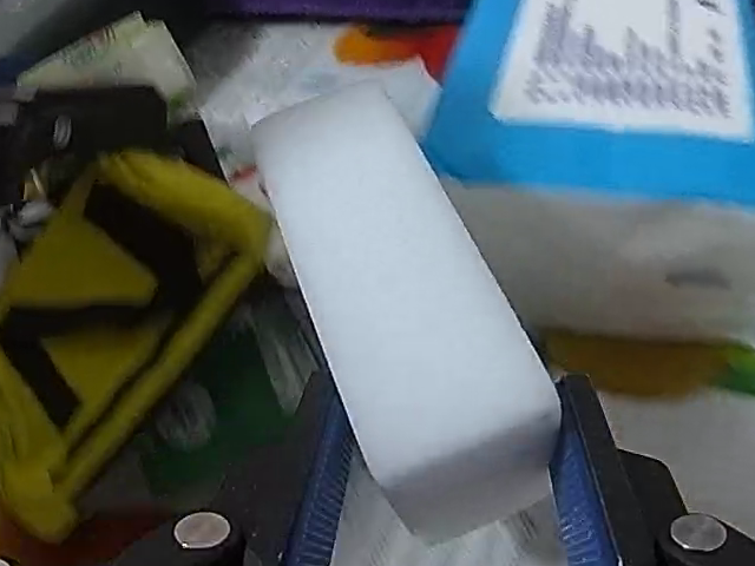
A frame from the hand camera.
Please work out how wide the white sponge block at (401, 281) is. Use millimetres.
30

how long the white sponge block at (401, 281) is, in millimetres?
84

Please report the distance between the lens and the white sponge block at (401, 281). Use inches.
4.5

